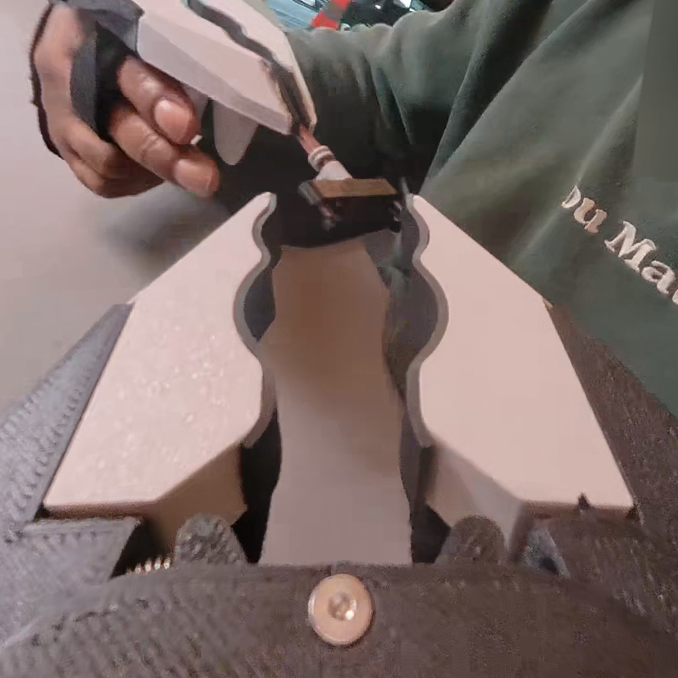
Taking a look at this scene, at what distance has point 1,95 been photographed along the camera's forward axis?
32.3 cm

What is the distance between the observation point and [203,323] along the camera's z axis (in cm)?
9.1

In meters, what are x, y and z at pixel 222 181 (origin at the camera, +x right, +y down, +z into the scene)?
(-0.081, -0.110, 0.351)

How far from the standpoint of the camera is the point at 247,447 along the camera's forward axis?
73 millimetres

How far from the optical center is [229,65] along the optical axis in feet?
0.521

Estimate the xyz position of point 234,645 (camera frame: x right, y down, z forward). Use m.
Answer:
(-0.009, 0.027, 0.053)

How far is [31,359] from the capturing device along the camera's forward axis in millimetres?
218

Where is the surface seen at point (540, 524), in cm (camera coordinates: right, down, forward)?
(2.4, 2.1, 6.7)

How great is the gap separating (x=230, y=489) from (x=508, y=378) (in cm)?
4.3

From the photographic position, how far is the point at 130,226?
0.298 metres

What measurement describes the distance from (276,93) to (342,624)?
0.485ft

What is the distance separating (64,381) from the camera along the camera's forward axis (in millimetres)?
81

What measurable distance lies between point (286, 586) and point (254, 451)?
0.021 metres

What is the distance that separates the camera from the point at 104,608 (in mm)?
55

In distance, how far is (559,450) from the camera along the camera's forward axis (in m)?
0.073
